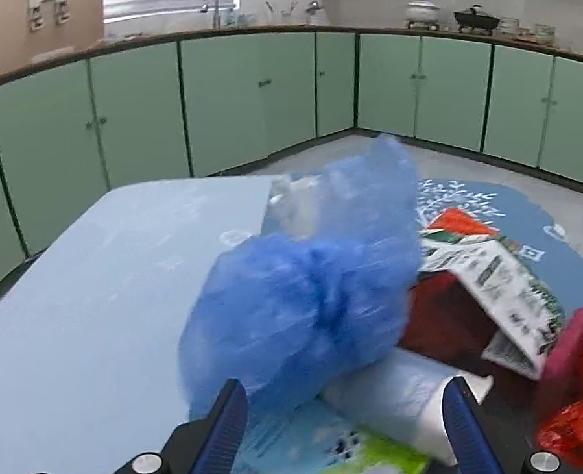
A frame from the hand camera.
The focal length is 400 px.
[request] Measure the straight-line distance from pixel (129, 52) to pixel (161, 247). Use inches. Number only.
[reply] 55
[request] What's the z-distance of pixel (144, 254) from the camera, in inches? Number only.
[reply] 15
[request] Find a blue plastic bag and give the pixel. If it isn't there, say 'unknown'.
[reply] (306, 294)
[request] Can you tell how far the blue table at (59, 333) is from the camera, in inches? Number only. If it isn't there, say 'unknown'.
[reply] 11
